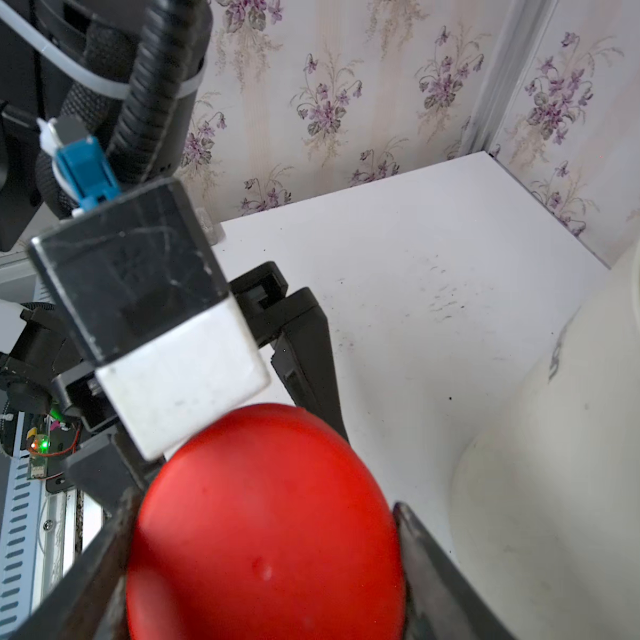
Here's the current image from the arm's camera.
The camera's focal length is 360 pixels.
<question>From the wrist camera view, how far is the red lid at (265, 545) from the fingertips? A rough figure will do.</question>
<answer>~2 cm.</answer>
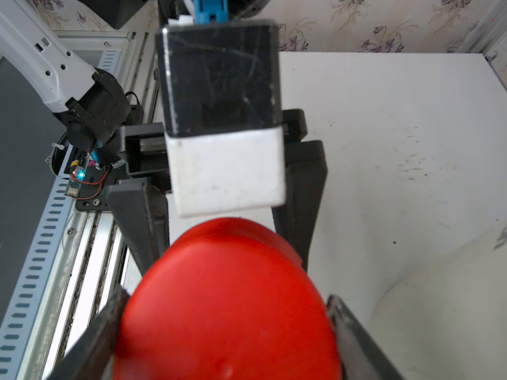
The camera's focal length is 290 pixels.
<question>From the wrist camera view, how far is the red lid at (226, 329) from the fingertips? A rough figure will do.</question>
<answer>~2 cm.</answer>
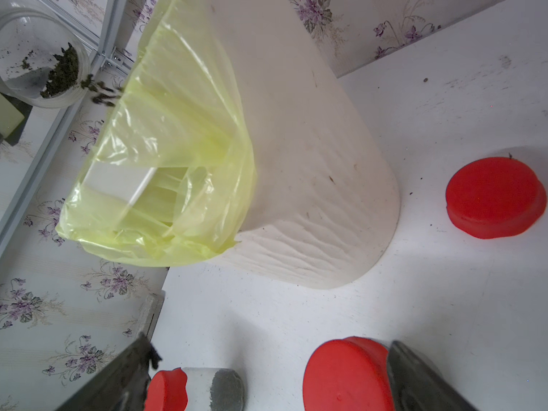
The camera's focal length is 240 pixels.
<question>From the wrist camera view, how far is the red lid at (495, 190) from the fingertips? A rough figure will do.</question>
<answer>~25 cm.</answer>
